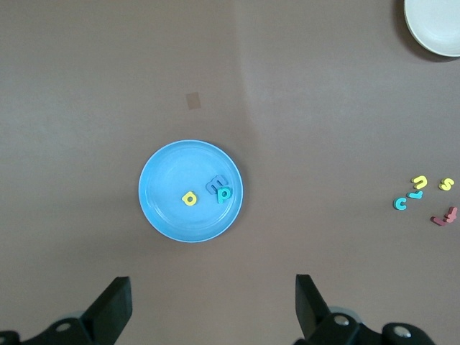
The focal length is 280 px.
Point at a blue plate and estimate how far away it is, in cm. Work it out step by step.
Pixel: (164, 180)
Edge pixels: (138, 191), (243, 191)
Size in pixels = 243 − 138 = 105 px
Actual size ≈ 19.9 cm
Depth = focal length × actual size ÷ size in pixels = 280 × 19.9 ÷ 105 = 53.1 cm
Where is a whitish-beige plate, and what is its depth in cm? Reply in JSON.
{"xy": [435, 31], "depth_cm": 51.5}
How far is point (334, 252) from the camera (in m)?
0.571
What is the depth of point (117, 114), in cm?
53.2
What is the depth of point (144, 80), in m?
0.525
